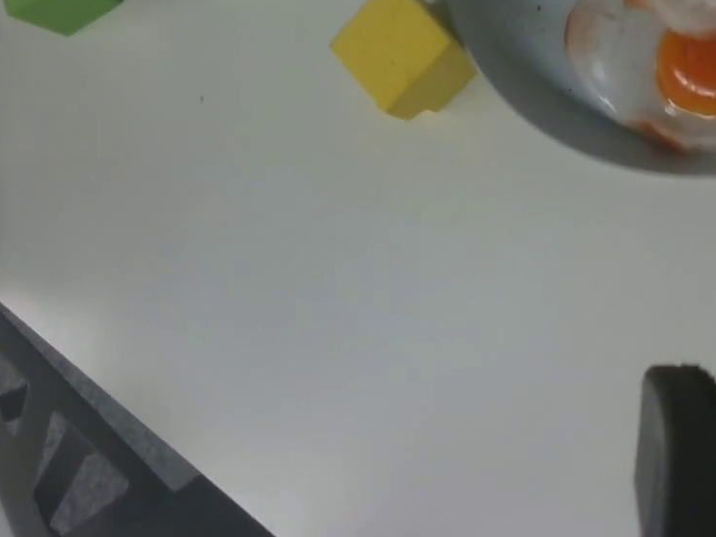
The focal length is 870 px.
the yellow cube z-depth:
0.31 m
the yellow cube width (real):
0.05 m
